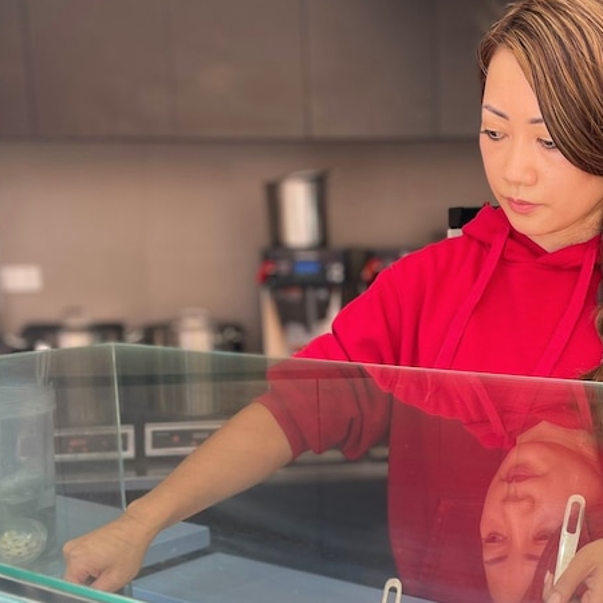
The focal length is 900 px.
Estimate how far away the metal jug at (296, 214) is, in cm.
309.4
